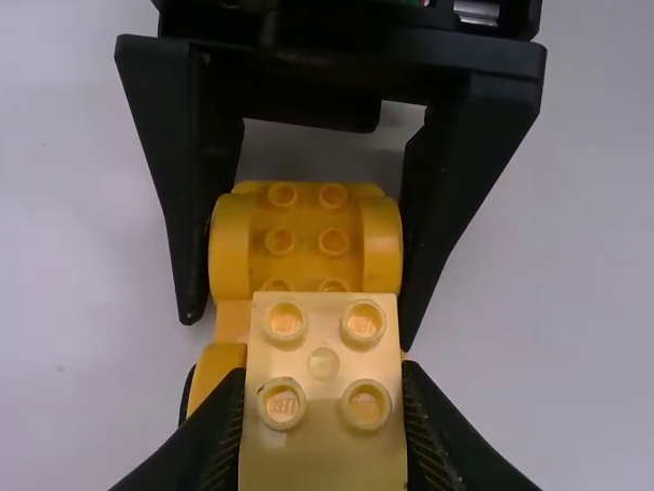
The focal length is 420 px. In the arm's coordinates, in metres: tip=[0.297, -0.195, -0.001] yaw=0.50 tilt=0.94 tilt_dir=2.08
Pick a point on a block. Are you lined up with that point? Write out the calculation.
Block: at (323, 410)
Where the gripper would land, going straight down: (323, 389)
Gap right in the picture ≈ 0.000 m
Gap up in the picture ≈ -0.006 m
Picture right, in the arm's axes = (cos(yaw), sin(yaw)) = (cos(0.50), sin(0.50)) = (0.878, 0.479)
Picture up, in the arm's axes = (-sin(yaw), cos(yaw)) = (-0.479, 0.878)
Move = gap right * picture right + gap up * picture up = 0.000 * (0.878, 0.479) + (-0.006) * (-0.479, 0.878) = (0.003, -0.005) m
Target = tip + move = (0.297, -0.195) + (0.003, -0.005) = (0.300, -0.200) m
Distance to move = sqrt(0.003^2 + (-0.005)^2) = 0.006 m
Lined up (within 0.02 m)? 0.006 < 0.02, so yes
